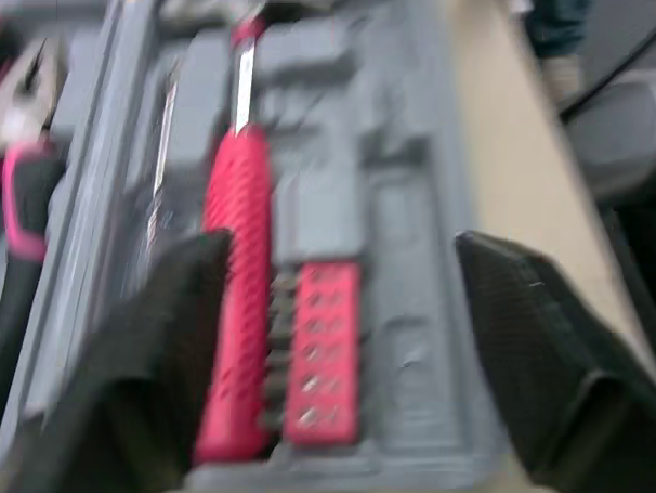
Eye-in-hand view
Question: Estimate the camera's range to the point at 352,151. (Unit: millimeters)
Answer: Close to 147 millimeters.

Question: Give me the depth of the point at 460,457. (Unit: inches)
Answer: 4.3 inches or so.

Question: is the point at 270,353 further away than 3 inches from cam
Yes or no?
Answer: Yes

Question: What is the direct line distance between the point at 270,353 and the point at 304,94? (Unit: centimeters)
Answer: It's about 9.7 centimeters.

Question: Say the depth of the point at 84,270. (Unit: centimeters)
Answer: About 12.6 centimeters.

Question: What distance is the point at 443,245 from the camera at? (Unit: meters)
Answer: The point at 443,245 sits about 0.136 meters away.

